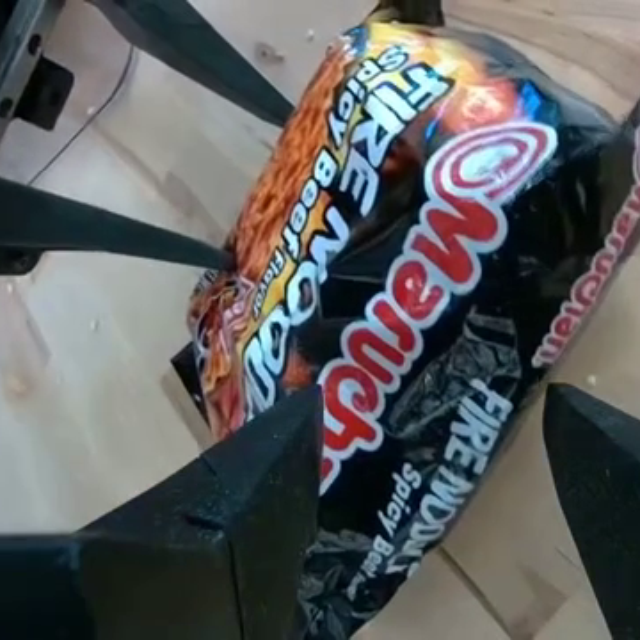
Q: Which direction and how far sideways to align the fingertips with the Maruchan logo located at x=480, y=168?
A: Right 0.007m
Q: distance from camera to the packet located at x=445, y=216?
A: About 0.117m
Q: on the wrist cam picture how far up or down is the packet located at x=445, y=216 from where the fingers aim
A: Up 0.034m
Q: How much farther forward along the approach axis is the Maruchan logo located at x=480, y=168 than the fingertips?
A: About 0.022m
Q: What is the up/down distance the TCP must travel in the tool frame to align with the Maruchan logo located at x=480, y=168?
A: Up 0.044m
